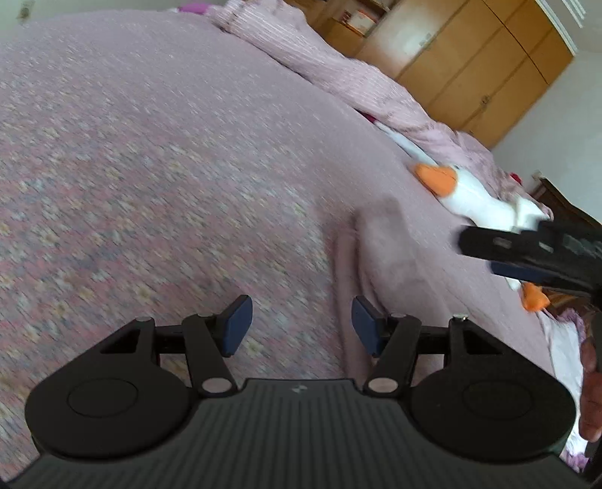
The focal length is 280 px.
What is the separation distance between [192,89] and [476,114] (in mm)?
2847

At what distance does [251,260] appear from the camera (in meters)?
0.201

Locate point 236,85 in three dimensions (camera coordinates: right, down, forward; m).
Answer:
(-0.099, -0.232, 0.379)

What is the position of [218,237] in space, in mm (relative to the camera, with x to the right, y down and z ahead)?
(-59, 0, 195)

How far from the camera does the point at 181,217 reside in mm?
185

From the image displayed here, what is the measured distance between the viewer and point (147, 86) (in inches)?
9.88

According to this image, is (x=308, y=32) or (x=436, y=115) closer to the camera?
(x=308, y=32)

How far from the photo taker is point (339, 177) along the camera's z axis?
1.255 ft

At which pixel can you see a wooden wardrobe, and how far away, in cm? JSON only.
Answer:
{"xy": [482, 71], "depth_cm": 190.6}

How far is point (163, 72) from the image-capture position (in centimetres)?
28.8

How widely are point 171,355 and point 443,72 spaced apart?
9.295 ft

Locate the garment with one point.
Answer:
(391,260)

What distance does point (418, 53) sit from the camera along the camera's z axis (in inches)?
77.71

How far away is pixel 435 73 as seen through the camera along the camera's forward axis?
205.7 cm

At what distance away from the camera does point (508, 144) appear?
214.3 centimetres

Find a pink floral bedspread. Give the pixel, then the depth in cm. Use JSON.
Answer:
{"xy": [157, 158], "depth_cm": 20.2}

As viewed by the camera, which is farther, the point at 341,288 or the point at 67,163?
the point at 341,288

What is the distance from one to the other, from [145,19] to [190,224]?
0.529 m

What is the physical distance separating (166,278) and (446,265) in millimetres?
444

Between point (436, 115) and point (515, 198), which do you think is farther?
point (436, 115)
